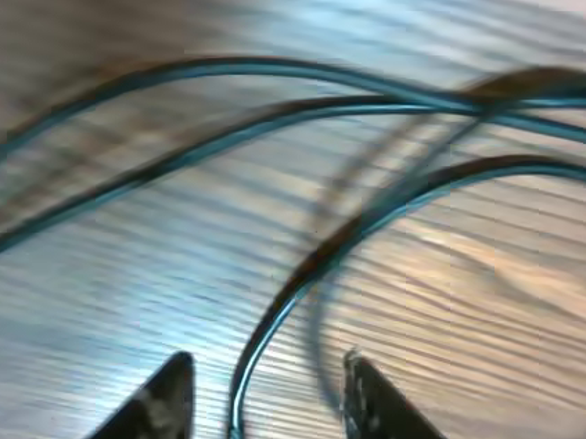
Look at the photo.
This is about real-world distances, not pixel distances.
<question>Kindly provide the distance between pixel [168, 411] and pixel [141, 183]. No need to be exact. Reply in plain English.</question>
<answer>approx 0.07 m</answer>
<question>Kindly provide the distance between pixel [268, 63] and pixel [108, 285]. No need to be exact. Reply in plain English.</question>
<answer>approx 0.08 m</answer>
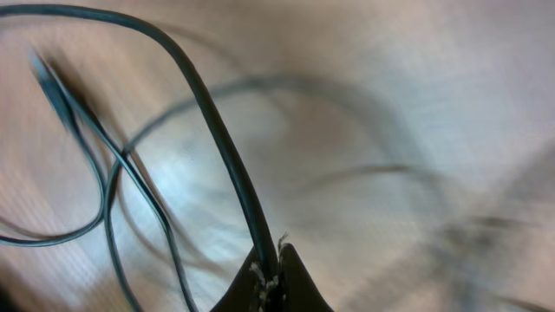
<question>Kindly provide the distance between pixel [214, 39] and pixel [173, 219]. No need to be exact. Reply in plain English.</question>
<answer>approx 0.12 m</answer>
<question>Kindly provide the distance between pixel [506, 24] and pixel [89, 74]. No need to be exact. Reply in plain English.</question>
<answer>approx 0.23 m</answer>
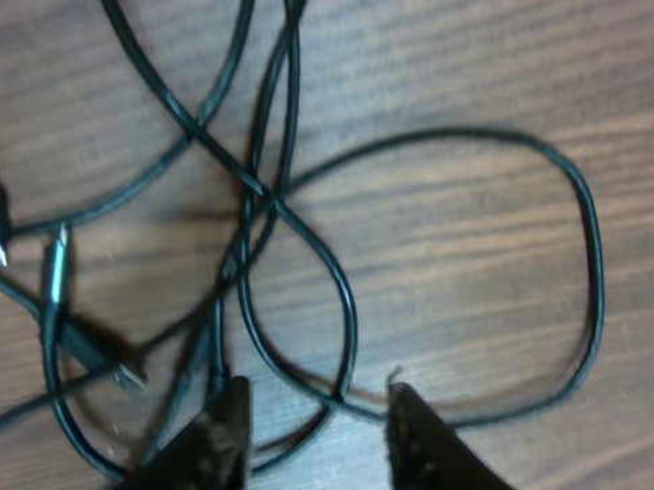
<question>Kindly provide the distance between pixel [228, 323] and pixel [52, 372]. No need to be exact. Reply in plain English.</question>
<answer>approx 0.07 m</answer>
<question>Kindly provide the distance between pixel [33, 61] and pixel [609, 26]. No need to be exact. Reply in plain English.</question>
<answer>approx 0.22 m</answer>
